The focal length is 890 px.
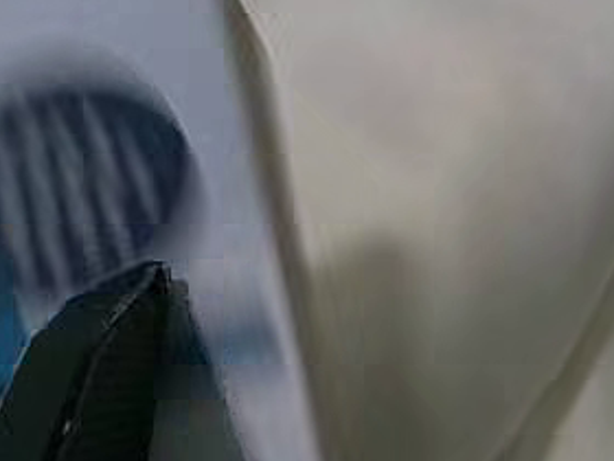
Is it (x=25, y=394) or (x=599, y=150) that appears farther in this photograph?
(x=599, y=150)

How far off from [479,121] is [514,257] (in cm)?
4.0

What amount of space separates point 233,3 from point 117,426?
0.056 metres

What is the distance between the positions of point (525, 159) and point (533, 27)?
0.060 metres

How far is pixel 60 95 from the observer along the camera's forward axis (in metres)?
0.113

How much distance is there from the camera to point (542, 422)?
20.2 centimetres

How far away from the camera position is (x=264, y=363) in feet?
0.357

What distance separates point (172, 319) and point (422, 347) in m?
0.093

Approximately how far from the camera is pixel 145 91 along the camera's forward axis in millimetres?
112

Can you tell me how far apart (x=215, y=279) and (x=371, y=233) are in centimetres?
9.8

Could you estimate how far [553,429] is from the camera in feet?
0.658

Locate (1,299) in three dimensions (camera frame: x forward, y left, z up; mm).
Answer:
(115, 38, -8)

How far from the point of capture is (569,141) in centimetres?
22.6

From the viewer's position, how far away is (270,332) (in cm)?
10.9

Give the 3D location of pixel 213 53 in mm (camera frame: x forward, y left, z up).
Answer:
(111, 12, 22)

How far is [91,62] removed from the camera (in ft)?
0.369

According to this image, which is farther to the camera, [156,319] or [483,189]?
[483,189]

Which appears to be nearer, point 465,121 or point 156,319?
point 156,319

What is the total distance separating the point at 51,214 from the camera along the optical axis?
0.114 metres

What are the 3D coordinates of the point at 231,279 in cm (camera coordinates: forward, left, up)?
(11.0, 0.9, -0.6)
